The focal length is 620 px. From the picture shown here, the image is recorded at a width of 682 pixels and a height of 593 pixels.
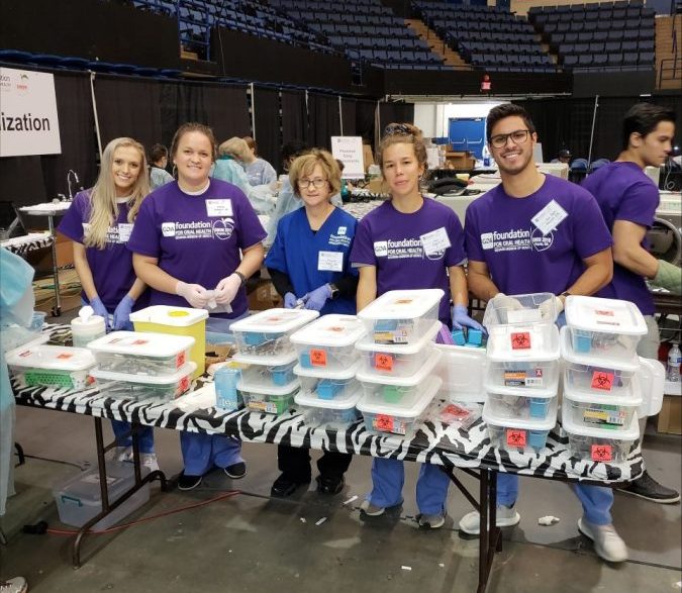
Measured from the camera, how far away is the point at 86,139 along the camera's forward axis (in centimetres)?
677

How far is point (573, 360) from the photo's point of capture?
152 centimetres

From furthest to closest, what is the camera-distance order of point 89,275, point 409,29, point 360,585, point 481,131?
point 409,29, point 481,131, point 89,275, point 360,585

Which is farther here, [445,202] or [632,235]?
[445,202]

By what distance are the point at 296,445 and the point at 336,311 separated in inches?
29.2

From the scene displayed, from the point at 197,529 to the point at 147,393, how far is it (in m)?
0.75

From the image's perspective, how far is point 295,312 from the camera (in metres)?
2.03

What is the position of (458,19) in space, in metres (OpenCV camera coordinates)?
(3.30, -7.80, 17.50)

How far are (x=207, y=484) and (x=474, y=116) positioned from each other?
47.8 feet

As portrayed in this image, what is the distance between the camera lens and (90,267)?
2.62 meters

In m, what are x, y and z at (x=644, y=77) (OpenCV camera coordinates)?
(6.40, -4.63, 13.12)

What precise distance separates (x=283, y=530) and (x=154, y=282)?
1.08 m

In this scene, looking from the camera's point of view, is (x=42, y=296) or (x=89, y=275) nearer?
(x=89, y=275)

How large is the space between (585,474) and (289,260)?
4.40 feet

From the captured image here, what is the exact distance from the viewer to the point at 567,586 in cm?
204

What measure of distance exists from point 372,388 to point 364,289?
551 mm

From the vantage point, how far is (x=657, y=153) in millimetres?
2215

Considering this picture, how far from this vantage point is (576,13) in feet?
54.7

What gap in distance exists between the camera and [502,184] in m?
2.13

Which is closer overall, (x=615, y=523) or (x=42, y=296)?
(x=615, y=523)

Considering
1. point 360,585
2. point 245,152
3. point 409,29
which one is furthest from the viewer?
point 409,29

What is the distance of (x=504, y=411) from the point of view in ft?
5.37

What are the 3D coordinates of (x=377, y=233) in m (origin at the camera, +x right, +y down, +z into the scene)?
(0.13, -0.22, 2.21)
